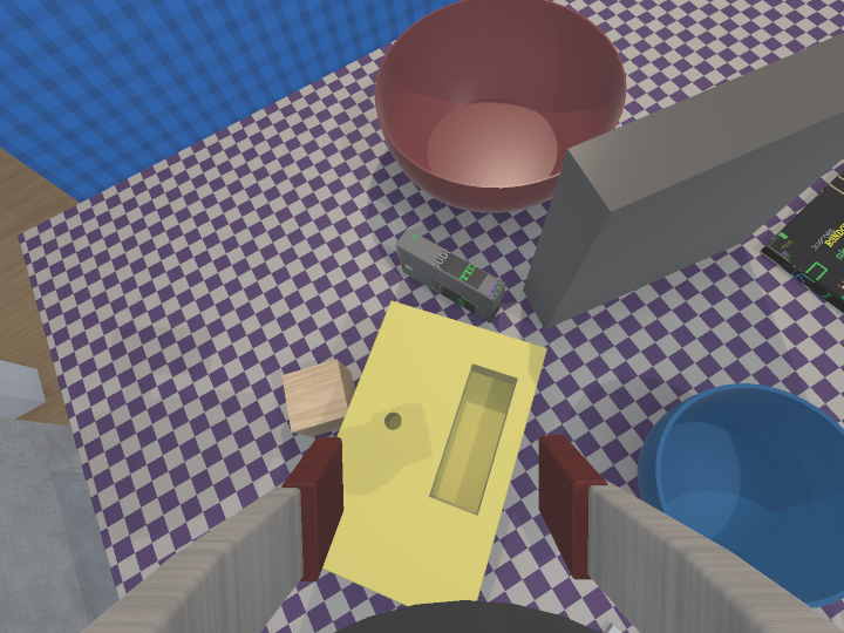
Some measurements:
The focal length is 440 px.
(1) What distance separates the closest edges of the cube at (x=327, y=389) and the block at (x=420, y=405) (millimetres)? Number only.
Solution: 7
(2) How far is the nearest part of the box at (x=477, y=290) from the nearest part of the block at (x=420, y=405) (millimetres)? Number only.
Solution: 28
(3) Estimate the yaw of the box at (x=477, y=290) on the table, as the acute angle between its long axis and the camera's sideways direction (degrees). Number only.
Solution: 34
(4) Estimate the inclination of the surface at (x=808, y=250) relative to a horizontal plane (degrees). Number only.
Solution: 0
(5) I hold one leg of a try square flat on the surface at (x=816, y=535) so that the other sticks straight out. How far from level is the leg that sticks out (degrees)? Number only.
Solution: 12
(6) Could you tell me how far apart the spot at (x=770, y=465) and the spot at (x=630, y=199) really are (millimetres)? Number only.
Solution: 220
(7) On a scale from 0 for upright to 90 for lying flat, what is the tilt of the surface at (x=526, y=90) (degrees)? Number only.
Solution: 48
